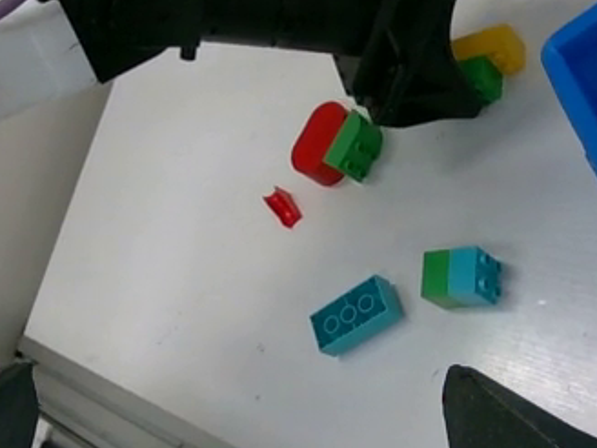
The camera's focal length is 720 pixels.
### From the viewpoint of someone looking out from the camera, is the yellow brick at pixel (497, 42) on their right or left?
right

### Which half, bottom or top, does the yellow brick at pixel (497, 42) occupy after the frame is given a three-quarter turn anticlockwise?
bottom

